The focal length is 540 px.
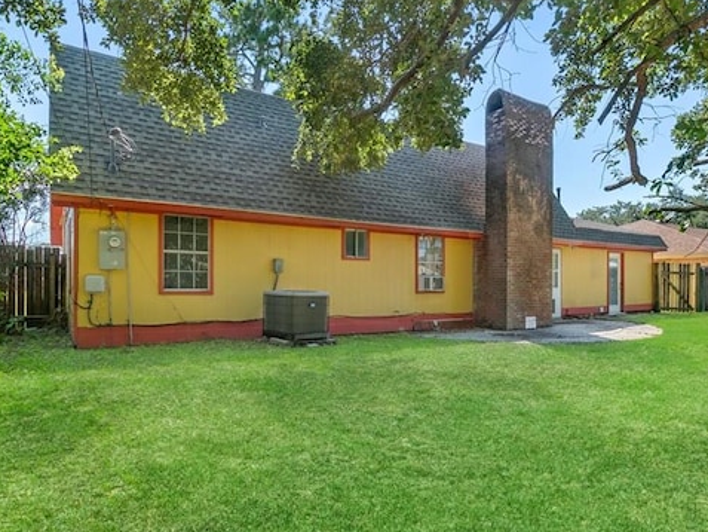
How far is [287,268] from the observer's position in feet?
36.4

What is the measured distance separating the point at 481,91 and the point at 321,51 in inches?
78.9

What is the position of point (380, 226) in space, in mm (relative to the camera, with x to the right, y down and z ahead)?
(604, -904, 12206)

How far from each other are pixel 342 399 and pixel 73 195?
5.73m

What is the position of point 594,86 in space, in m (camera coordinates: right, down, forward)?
(2.22, -1.66, 4.94)

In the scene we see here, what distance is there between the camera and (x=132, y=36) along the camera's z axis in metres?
6.24

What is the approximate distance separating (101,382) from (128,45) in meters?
3.97

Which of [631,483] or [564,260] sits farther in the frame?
[564,260]

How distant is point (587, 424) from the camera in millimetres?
4877

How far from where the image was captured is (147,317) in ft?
30.9

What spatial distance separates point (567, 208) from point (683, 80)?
13872 mm

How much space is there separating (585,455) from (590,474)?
15.5 inches

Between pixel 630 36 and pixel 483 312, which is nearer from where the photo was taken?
pixel 630 36

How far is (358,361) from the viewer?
312 inches

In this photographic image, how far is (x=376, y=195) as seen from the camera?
12.8 metres

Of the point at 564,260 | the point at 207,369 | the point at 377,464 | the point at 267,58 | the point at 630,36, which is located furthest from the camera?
the point at 267,58

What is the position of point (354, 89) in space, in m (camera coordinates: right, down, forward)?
(0.00, -2.12, 6.40)

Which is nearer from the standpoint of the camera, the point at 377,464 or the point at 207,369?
the point at 377,464

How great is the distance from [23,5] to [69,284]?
581 centimetres

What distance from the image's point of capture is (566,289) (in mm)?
16836

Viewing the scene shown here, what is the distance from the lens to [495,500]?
3291 mm

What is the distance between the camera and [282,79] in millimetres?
8380

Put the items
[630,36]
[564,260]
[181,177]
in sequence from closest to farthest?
[630,36], [181,177], [564,260]
